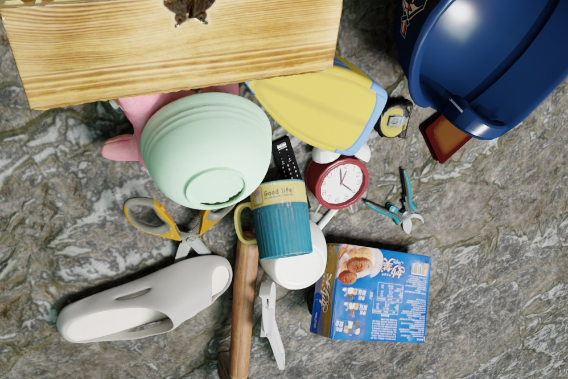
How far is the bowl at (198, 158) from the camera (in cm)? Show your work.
Edges: (140, 149), (272, 149)
Physical size across the line of sight ~ 14.7 cm
Apparent size = 272 - 140 = 132 px
Focal length ~ 520 px
Distance from the camera = focal length * physical size / apparent size = 520 * 14.7 / 132 = 57.9 cm
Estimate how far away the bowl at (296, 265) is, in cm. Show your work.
Edges: (270, 277), (324, 235)
Physical size across the line of sight ~ 11.0 cm
Apparent size = sqrt((324 - 270)**2 + (277 - 235)**2) = 68 px
Distance from the camera = focal length * physical size / apparent size = 520 * 11.0 / 68 = 84.1 cm
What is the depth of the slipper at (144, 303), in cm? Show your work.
Edges: (63, 338), (233, 272)
Physical size across the line of sight ~ 27.2 cm
Apparent size = sqrt((233 - 63)**2 + (338 - 272)**2) = 182 px
Distance from the camera = focal length * physical size / apparent size = 520 * 27.2 / 182 = 77.7 cm
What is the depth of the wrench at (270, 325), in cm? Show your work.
Edges: (267, 279), (280, 370)
Physical size across the line of sight ~ 15.7 cm
Apparent size = sqrt((280 - 267)**2 + (370 - 279)**2) = 92 px
Distance from the camera = focal length * physical size / apparent size = 520 * 15.7 / 92 = 88.7 cm
